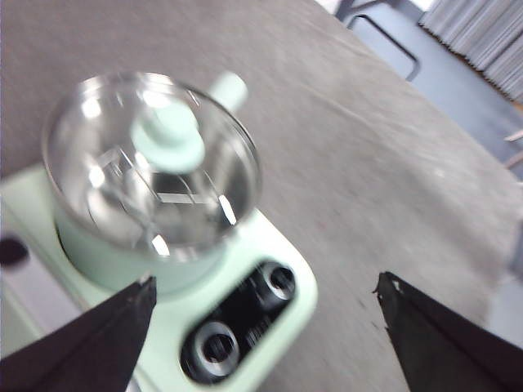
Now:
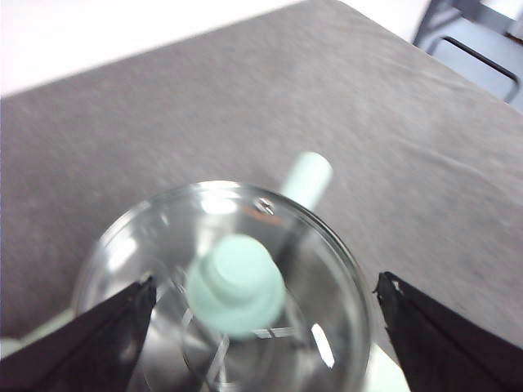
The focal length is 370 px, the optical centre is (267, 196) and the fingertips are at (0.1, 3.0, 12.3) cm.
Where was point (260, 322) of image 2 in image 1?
[183, 162]
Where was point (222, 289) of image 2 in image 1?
[161, 132]
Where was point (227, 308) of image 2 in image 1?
[161, 148]
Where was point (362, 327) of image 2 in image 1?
[256, 186]
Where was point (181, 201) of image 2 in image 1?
[132, 85]
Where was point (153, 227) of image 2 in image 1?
[110, 102]
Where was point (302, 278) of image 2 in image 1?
[219, 168]
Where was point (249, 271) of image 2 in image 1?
[180, 125]
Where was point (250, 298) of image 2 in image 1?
[178, 142]
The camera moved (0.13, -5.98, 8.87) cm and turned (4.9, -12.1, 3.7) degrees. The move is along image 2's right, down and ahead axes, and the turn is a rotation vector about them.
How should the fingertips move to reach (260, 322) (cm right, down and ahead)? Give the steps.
Same point in image 1: (183, 162)
Lens distortion: small
With the camera's turn undone = (183, 162) rotated by (-4.9, 12.1, -3.7) degrees = (262, 197)
Disparity in y = 197 − 322 = -125 px
Pixels from centre = 197 − 196 = 1 px
Depth = (focal length × move down − pixels from centre × move ahead) ÷ disparity = (370 × (-5.98) − 1 × 8.87) ÷ (-125) = (-2212.6 − 8.87) ÷ (-125) = -2221.47 ÷ (-125) = 17.8 cm
Right of the camera = (x − centre x) × depth ÷ focal length = (260 − 267) × 17.8 ÷ 370 = -0.3 cm
Down from the camera = (y − centre y) × depth ÷ focal length = (322 − 196) × 17.8 ÷ 370 = 6.1 cm
From the fingertips = (right, down, depth) − fingertips = (-0.3, 6.1, 17.8) − (0.1, 3.0, 12.3) = (-0.4, 3.1, 5.5) cm
Between the fingers? no
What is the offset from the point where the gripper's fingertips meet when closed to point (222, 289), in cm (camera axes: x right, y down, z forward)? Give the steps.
Same point in image 1: (161, 132)
Lens distortion: small
With the camera's turn undone = (161, 132) rotated by (-4.9, 12.1, -3.7) degrees = (240, 170)
Disparity in y = 170 − 289 = -119 px
Pixels from centre = 170 − 196 = -26 px
Depth = (focal length × move down − pixels from centre × move ahead) ÷ disparity = (370 × (-5.98) − (-26) × 8.87) ÷ (-119) = (-2212.6 − (-230.62)) ÷ (-119) = -1981.98 ÷ (-119) = 16.7 cm
Right of the camera = (x − centre x) × depth ÷ focal length = (222 − 267) × 16.7 ÷ 370 = -2.0 cm
Down from the camera = (y − centre y) × depth ÷ focal length = (289 − 196) × 16.7 ÷ 370 = 4.2 cm
From the fingertips = (right, down, depth) − fingertips = (-2.0, 4.2, 16.7) − (0.1, 3.0, 12.3) = (-2.1, 1.2, 4.4) cm
Between the fingers? no
